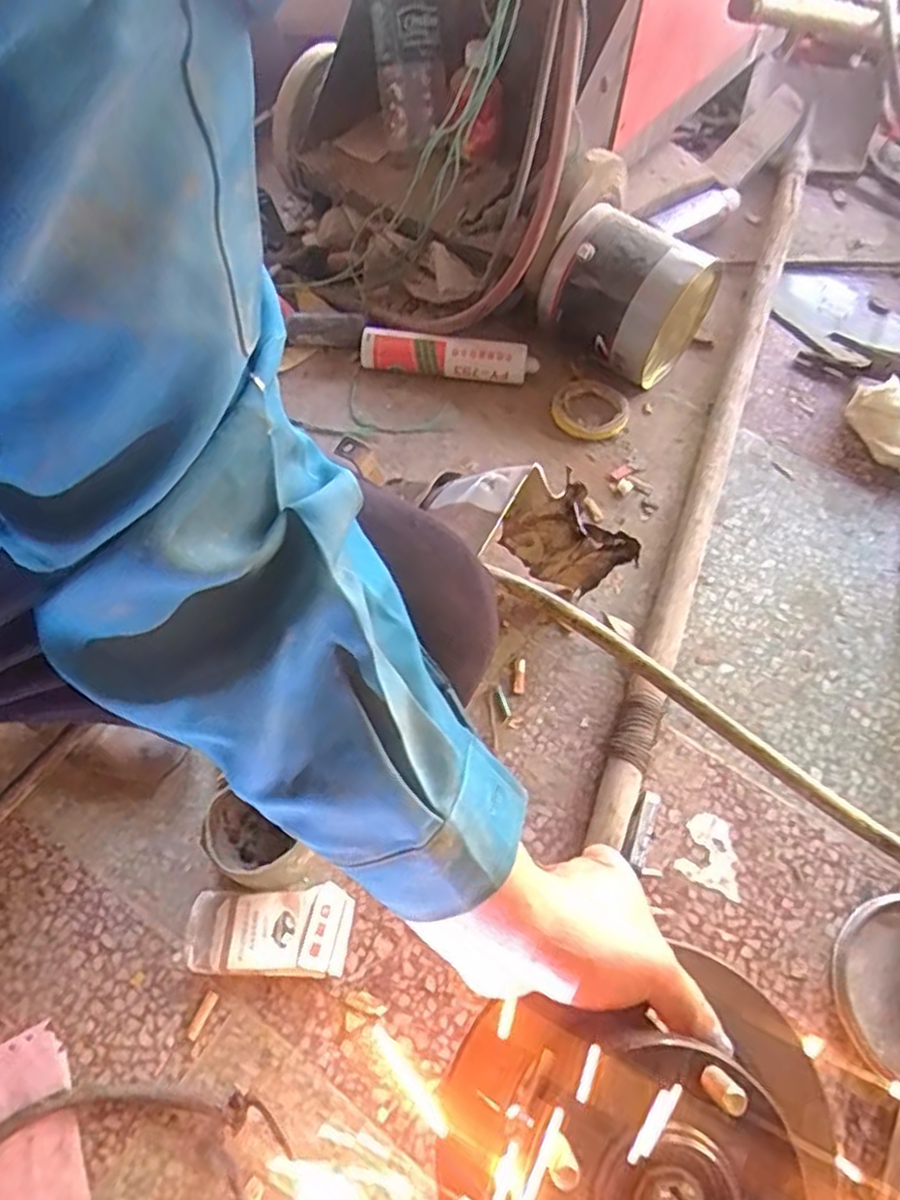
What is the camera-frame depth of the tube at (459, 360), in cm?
89.6
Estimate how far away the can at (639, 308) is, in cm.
89.6
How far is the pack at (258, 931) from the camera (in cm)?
57.2
